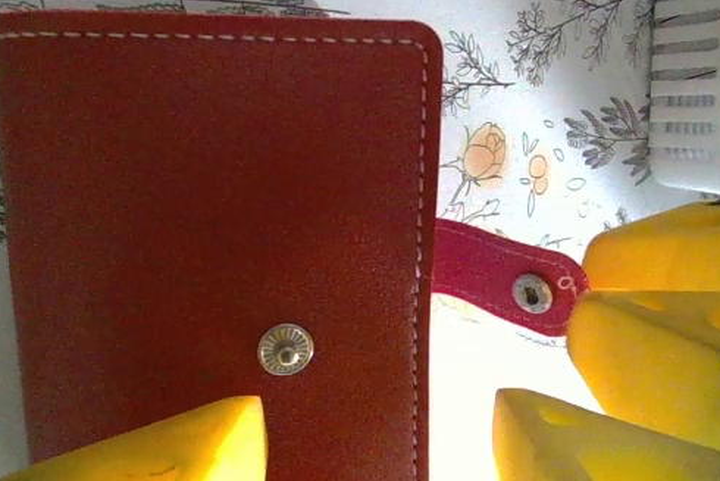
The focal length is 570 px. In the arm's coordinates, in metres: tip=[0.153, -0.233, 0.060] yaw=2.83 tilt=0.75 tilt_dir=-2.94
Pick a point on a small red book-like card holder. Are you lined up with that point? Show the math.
Small red book-like card holder: pixel (221, 180)
Where the gripper would land if lowered vertically: (353, 406)
Error right in the picture ≈ -0.019 m
Error up in the picture ≈ 0.040 m
Picture right, in the arm's axes = (cos(yaw), sin(yaw)) = (cos(2.83), sin(2.83)) = (-0.952, 0.307)
Picture up, in the arm's axes = (-sin(yaw), cos(yaw)) = (-0.307, -0.952)
Move = error right · picture right + error up · picture up = -0.019 · (-0.952, 0.307) + 0.040 · (-0.307, -0.952) = (0.006, -0.044) m
New position = tip + move = (0.153, -0.233) + (0.006, -0.044) = (0.159, -0.277) m
Distance to move = √(0.006² + (-0.044)²) = 0.044 m
Lined up (within 0.02 m)? 0.044 ≥ 0.02, so no
